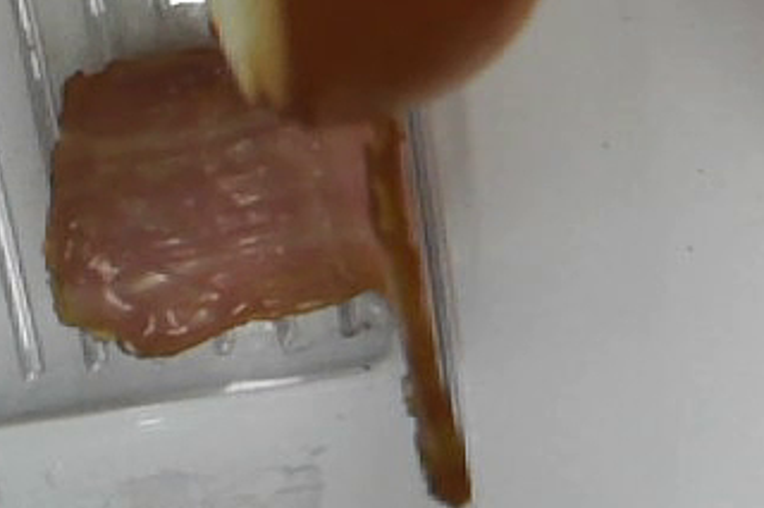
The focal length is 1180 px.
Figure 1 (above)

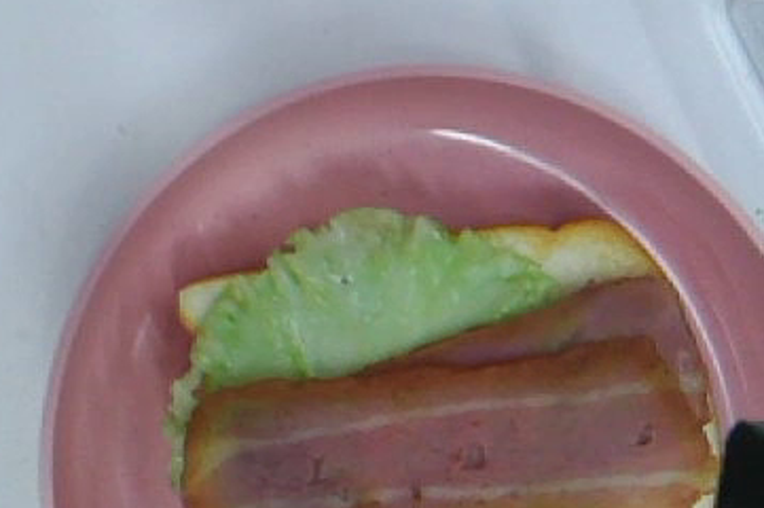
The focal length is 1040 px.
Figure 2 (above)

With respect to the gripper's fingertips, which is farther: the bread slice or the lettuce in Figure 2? bread slice
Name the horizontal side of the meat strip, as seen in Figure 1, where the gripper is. right
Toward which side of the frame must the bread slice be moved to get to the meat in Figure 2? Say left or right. left
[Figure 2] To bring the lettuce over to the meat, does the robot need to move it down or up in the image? down
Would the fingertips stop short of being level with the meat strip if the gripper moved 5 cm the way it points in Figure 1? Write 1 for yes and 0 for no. 1
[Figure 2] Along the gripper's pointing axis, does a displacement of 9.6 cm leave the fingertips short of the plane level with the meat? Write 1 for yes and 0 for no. 1
